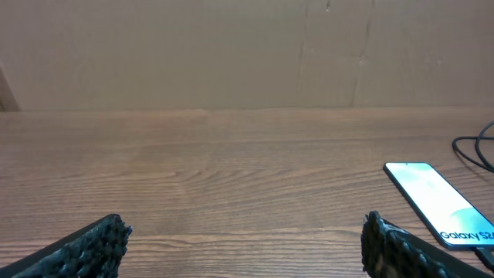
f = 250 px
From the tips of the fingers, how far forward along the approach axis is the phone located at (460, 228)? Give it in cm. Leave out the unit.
15.0
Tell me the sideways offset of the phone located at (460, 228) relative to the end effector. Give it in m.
right by 0.255
